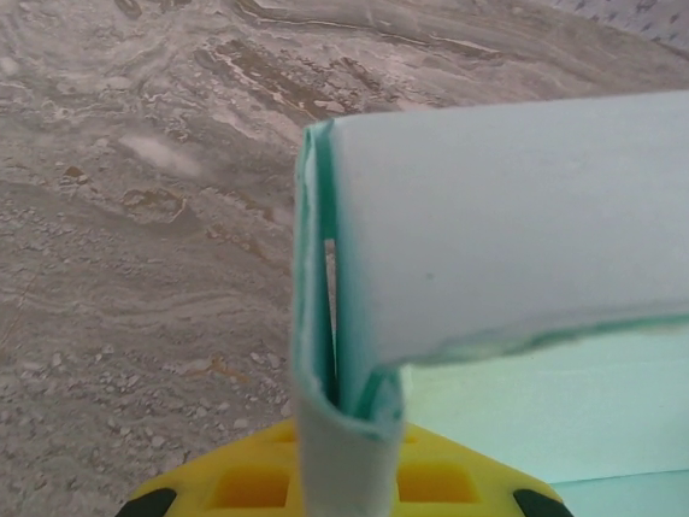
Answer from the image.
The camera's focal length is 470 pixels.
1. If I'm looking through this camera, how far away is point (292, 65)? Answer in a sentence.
That's 25.9 centimeters.
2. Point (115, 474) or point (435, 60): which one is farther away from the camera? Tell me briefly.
Looks like point (435, 60).
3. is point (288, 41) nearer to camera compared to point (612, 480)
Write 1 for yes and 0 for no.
0
